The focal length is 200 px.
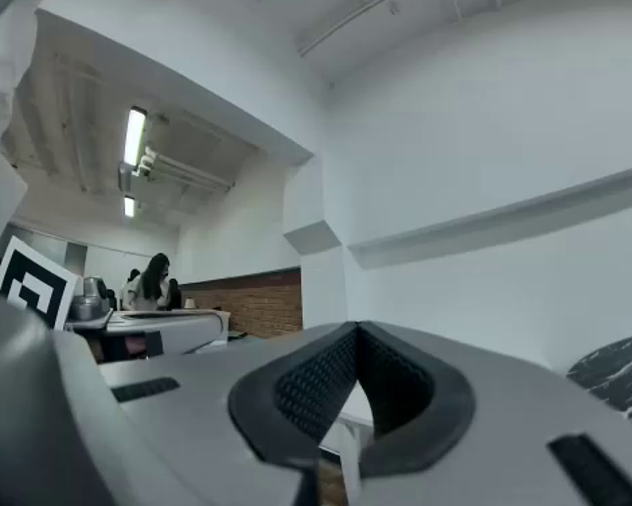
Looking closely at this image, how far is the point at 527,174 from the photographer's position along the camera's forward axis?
545 millimetres

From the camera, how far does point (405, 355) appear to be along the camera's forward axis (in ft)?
0.235

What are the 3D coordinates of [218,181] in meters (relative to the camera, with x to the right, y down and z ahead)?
(-1.525, -1.058, 2.938)

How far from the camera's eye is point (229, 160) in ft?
9.347

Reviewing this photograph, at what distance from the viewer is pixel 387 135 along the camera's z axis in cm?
108.8

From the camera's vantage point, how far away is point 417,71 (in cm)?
95.7

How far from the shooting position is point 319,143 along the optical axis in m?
1.389

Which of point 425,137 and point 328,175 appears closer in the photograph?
point 425,137

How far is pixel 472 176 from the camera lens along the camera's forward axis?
73.1 cm

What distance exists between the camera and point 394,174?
3.402 feet

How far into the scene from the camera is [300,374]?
0.075 meters

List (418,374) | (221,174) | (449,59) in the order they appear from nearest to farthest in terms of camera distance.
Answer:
(418,374) → (449,59) → (221,174)

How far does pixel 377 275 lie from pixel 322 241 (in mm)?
408

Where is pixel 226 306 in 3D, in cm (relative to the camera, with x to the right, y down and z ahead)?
(-124.3, 74.0, 278.2)

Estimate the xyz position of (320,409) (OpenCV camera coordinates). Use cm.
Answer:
(-0.1, 7.3, 8.5)

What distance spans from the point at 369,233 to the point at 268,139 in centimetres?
88.5

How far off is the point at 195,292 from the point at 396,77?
15.253ft

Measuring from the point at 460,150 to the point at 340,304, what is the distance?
3.540ft

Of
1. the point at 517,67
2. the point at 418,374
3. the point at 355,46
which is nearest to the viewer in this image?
the point at 418,374

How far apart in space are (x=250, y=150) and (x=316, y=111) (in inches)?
59.76

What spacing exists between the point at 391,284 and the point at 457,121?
1015mm

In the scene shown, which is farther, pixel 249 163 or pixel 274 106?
pixel 249 163

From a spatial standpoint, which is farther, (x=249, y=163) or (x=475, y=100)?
(x=249, y=163)
